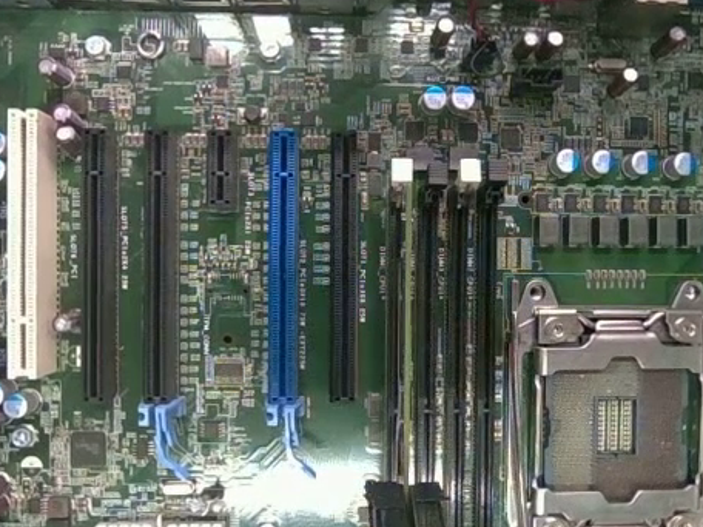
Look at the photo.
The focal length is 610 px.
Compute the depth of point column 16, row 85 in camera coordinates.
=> 21.1 cm.
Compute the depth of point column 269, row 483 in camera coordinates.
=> 20.9 cm.
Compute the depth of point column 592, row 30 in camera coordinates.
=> 21.2 cm.
